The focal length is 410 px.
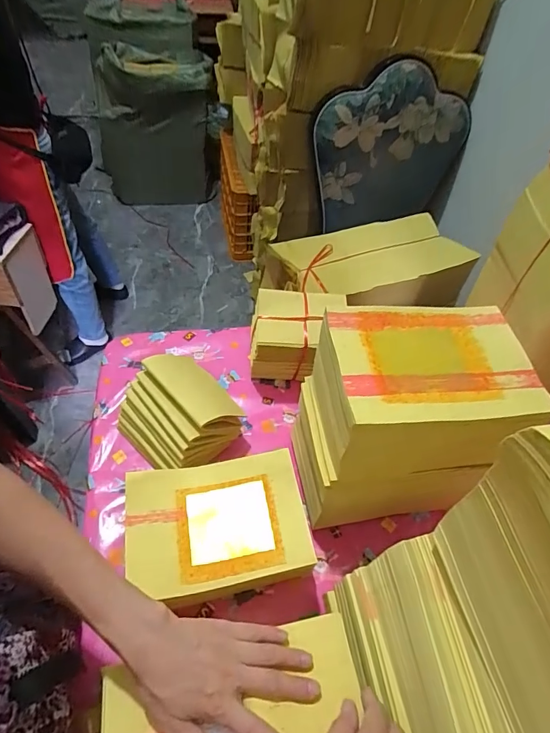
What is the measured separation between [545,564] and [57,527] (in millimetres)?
372

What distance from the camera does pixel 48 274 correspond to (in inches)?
53.20

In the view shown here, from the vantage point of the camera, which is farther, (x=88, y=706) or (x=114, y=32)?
(x=114, y=32)

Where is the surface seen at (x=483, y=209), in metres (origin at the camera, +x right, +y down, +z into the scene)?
(0.839, -0.635, 1.669)

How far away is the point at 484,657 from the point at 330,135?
1.100m

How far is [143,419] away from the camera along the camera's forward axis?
0.653m

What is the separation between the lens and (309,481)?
1.934ft

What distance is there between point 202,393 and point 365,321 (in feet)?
0.932

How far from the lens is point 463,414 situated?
43.0cm

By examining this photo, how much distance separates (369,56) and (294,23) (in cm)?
22.3

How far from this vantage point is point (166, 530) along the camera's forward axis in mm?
522

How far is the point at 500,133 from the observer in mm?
1387

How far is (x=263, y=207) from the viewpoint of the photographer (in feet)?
5.237

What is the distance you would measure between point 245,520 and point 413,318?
335mm

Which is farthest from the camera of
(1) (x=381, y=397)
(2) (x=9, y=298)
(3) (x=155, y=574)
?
(2) (x=9, y=298)

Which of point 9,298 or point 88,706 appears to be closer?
point 88,706

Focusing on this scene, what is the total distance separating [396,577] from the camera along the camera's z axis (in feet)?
1.319

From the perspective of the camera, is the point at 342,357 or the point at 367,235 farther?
the point at 367,235

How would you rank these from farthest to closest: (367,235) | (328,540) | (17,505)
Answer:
(367,235)
(328,540)
(17,505)

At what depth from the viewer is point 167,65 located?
1838 millimetres

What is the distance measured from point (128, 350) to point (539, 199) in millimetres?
763

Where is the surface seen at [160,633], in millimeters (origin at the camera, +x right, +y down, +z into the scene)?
(-104, 241, 369)

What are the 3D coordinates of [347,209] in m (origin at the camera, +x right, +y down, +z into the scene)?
(0.218, -0.475, 1.240)
